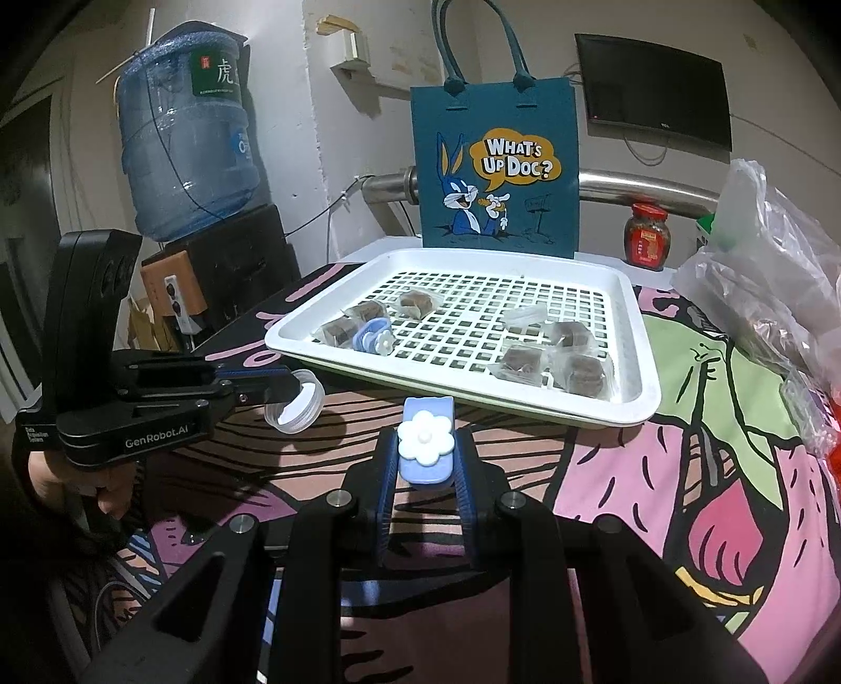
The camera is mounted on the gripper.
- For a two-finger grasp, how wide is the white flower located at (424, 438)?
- about 2.0 centimetres
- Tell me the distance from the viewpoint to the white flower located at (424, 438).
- about 11.6 centimetres
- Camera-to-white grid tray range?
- about 26.3 centimetres
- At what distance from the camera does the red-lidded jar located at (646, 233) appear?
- about 39.3 centimetres
